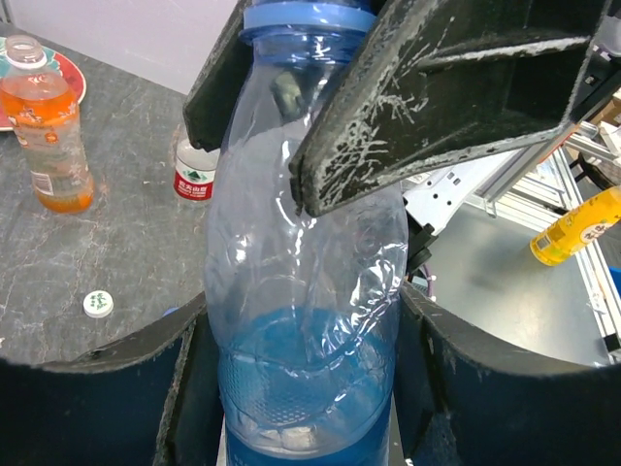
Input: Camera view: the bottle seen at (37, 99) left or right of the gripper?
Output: left
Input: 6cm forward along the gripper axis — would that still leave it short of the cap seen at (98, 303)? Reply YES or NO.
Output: YES
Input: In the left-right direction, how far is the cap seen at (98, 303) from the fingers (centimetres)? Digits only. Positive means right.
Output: -24.8
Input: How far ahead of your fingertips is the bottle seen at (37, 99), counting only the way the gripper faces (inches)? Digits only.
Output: 9.9
